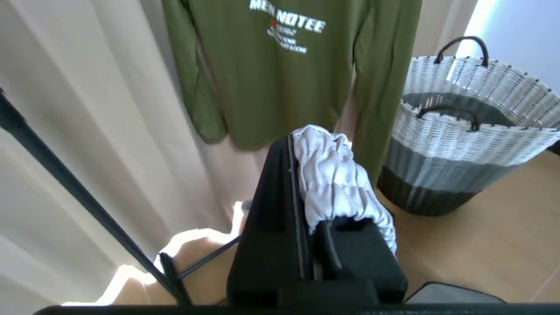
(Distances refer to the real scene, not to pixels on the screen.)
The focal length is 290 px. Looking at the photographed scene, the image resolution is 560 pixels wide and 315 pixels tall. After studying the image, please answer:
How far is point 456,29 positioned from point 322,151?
142.1cm

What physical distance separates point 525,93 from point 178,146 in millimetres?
1000

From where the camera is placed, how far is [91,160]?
0.666 metres

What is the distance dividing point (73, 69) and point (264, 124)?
415mm

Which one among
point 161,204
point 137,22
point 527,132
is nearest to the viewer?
point 137,22

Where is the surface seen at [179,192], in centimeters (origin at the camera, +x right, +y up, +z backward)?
(-30.0, -11.6, -87.5)

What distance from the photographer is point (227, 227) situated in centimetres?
102.2

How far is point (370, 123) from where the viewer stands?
1.967 feet

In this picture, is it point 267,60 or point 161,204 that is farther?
point 161,204

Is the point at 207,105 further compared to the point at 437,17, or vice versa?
the point at 437,17

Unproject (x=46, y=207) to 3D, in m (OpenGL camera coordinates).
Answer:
(-0.542, -0.125, -0.663)

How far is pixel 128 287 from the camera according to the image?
0.970 meters

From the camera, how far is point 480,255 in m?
0.935

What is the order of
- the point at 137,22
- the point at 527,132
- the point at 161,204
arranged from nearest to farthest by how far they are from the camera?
the point at 137,22, the point at 527,132, the point at 161,204

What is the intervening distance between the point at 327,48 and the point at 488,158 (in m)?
0.594

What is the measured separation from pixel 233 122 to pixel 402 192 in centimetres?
65.6

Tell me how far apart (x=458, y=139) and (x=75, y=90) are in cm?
92.8

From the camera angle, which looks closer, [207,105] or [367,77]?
[367,77]

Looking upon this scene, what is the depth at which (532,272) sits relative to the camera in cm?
88.6

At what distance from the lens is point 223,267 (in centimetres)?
98.5

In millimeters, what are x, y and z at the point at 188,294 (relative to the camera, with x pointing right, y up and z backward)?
(-293, -459, -933)

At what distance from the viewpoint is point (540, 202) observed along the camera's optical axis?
3.446 feet

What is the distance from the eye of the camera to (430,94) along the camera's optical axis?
102.8 centimetres
